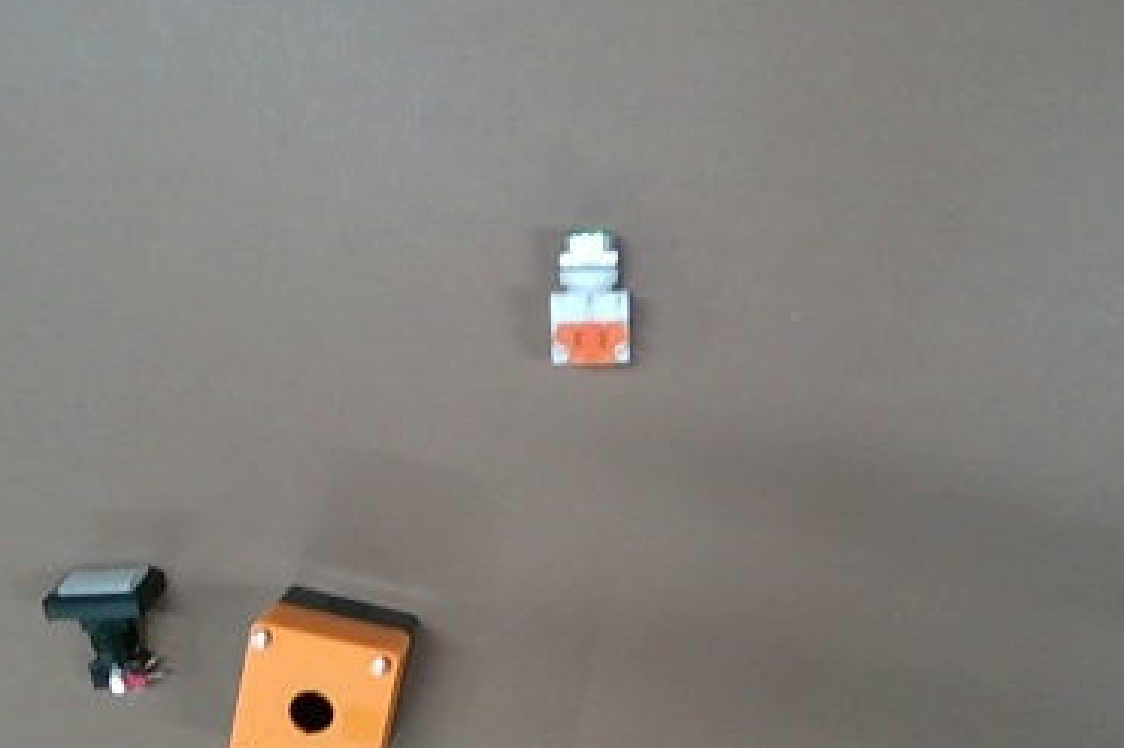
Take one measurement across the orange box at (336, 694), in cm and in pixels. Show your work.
Real size: about 7.3 cm
Endpoints: (243, 673), (394, 708)
Apparent size = sqrt((394 - 243)^2 + (708 - 673)^2) = 155 px
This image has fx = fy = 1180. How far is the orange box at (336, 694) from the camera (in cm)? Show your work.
Distance = focal length * real size / apparent size = 1180 * 7.3 / 155 = 55.6 cm
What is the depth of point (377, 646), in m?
0.560
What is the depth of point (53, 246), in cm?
57.4
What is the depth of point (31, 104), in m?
0.559
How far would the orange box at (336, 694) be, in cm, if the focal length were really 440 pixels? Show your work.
Distance = focal length * real size / apparent size = 440 * 7.3 / 155 = 20.7 cm
